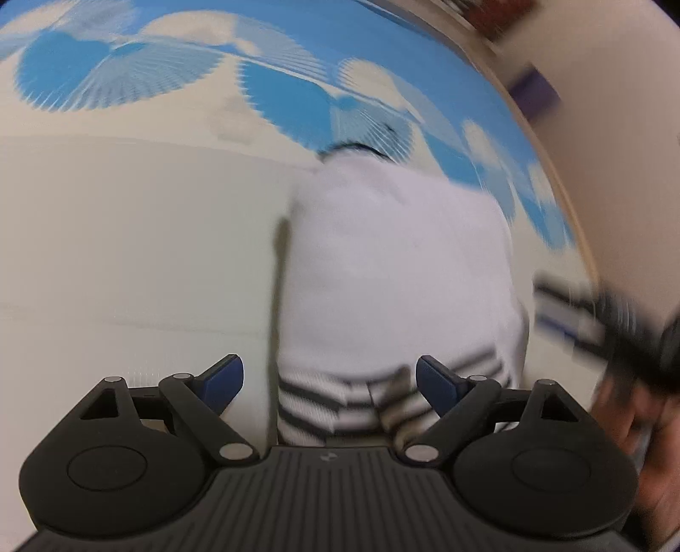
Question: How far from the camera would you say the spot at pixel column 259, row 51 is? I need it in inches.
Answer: around 14.1 in

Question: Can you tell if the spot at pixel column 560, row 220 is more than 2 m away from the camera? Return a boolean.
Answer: false

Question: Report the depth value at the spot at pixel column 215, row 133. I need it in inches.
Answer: around 10.7 in

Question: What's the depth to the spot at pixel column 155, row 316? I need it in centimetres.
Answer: around 19.1 cm

